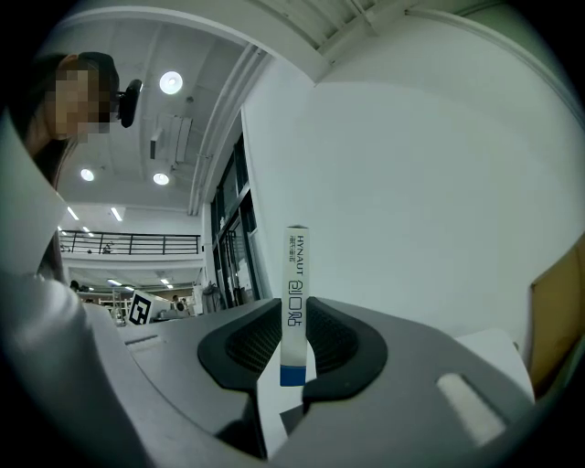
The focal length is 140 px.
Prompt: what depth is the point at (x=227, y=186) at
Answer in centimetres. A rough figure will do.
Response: 372

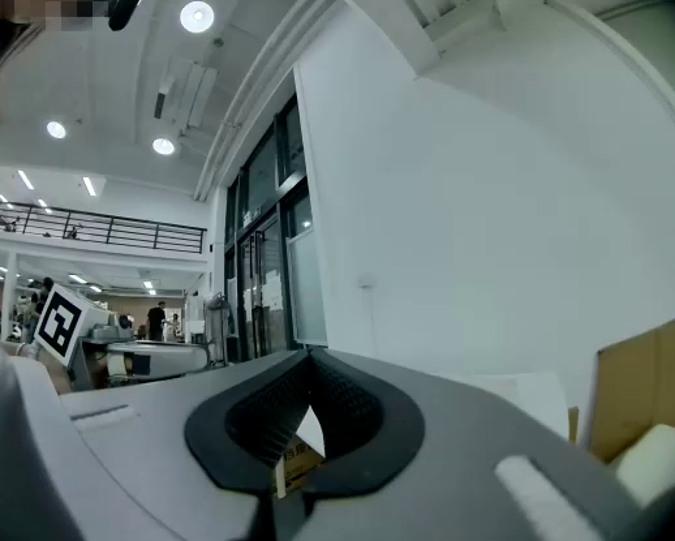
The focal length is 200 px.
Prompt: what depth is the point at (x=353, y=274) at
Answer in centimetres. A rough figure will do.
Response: 127

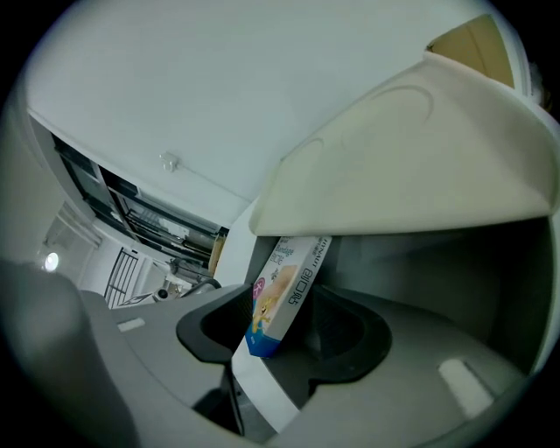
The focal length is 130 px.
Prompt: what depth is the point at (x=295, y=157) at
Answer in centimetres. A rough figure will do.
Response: 18

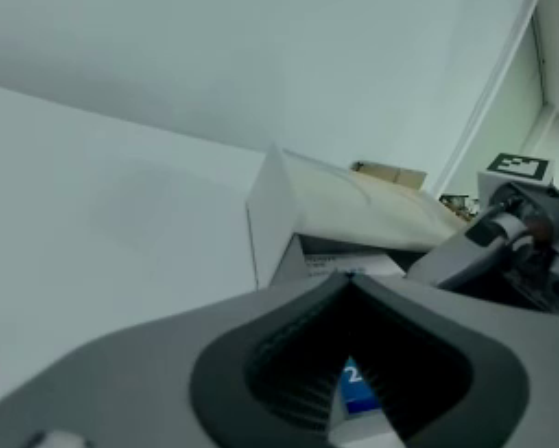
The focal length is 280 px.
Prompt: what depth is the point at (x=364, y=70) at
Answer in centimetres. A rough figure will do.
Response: 66

